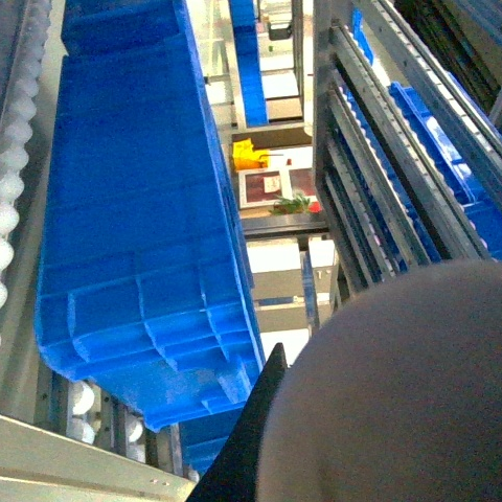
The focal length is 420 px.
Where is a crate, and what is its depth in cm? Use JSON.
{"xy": [146, 314], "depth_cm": 31.6}
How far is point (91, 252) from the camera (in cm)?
34.1
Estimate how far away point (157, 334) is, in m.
0.330
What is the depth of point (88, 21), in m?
0.534
